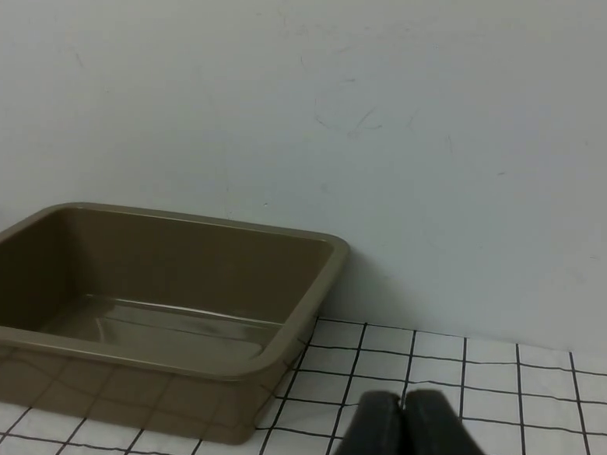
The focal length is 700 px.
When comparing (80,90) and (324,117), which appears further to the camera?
(80,90)

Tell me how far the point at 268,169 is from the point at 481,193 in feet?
0.640

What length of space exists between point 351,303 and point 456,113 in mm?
217

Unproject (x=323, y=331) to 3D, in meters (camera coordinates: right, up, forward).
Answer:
(0.019, -0.101, 0.681)

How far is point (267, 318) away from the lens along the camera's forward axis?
27.60 inches

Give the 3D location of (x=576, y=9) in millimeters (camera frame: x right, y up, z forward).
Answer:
(203, 163, 518)

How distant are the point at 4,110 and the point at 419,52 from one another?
40.5 cm

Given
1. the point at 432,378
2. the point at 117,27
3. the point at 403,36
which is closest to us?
the point at 403,36

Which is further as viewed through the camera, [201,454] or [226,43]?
[226,43]

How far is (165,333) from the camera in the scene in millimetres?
685

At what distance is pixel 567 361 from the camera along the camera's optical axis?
2.048ft

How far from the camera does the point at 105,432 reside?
553 mm

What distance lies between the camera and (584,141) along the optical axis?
1.820 ft

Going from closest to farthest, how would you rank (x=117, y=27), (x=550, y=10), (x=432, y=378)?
(x=550, y=10)
(x=432, y=378)
(x=117, y=27)

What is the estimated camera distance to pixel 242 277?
0.691 m

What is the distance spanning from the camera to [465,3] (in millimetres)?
542

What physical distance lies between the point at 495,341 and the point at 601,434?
14.7cm

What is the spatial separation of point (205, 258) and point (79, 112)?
0.581 feet

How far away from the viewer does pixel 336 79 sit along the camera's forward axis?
23.61 inches

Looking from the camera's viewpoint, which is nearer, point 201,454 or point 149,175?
point 201,454

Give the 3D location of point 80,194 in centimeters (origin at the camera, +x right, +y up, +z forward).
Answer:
(-22.0, 3.2, 73.5)

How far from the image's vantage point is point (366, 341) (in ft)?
2.177

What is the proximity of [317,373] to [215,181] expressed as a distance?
20.6 cm
